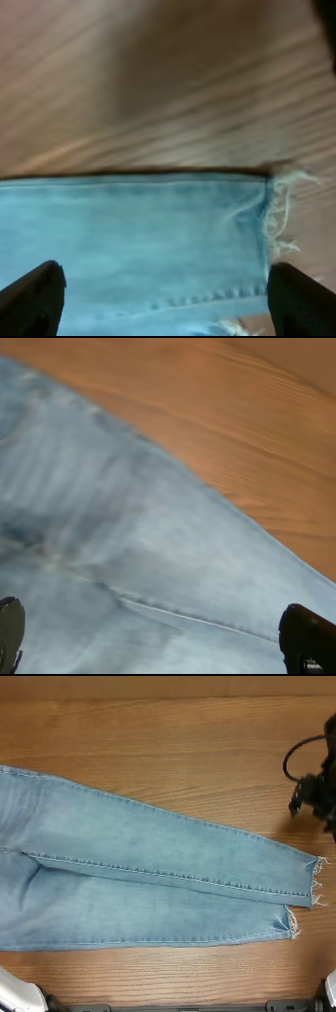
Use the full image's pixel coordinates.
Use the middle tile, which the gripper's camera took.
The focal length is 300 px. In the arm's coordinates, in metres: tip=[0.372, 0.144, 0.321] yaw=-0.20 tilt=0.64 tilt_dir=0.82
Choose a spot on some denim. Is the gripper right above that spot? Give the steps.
Denim: at (96, 525)
Going straight down, the gripper lands at: (62, 549)
Offset right in the picture ~ 0.045 m
Offset up in the picture ~ 0.034 m
Picture right, in the arm's axes = (cos(yaw), sin(yaw)) = (cos(-0.20), sin(-0.20)) = (0.980, -0.199)
Picture up, in the arm's axes = (-sin(yaw), cos(yaw)) = (0.199, 0.980)
Move = offset right * picture right + offset up * picture up = 0.045 * (0.980, -0.199) + 0.034 * (0.199, 0.980) = (0.051, 0.024) m
Goal = tip + move = (0.372, 0.144) + (0.051, 0.024) = (0.423, 0.168) m
Length of the move = sqrt(0.051**2 + 0.024**2) = 0.056 m
Lined up (within 0.02 m)? 0.056 >= 0.02, so no
